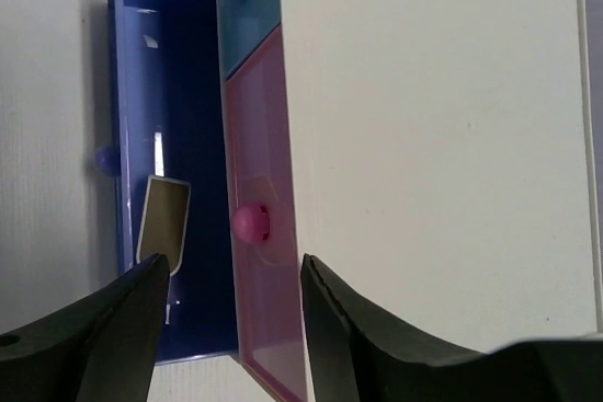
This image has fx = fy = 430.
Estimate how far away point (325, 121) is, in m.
0.161
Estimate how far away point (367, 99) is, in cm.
16.8
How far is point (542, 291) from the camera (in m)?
0.200
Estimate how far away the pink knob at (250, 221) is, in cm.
18.7
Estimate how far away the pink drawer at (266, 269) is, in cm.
18.6
